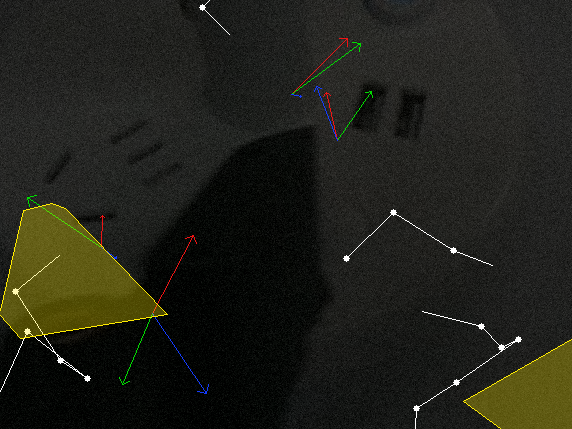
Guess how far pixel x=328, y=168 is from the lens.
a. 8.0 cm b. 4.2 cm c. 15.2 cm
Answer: c
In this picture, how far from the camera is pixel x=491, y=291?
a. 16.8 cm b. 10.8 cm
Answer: a
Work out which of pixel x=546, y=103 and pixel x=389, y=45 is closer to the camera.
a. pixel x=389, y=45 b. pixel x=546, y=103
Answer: a
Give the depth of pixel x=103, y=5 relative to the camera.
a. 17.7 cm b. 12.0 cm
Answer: a
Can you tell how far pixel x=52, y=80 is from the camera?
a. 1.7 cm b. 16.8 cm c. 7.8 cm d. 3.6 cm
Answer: b
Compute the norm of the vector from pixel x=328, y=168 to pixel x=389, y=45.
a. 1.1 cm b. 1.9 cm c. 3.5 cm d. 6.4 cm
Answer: c
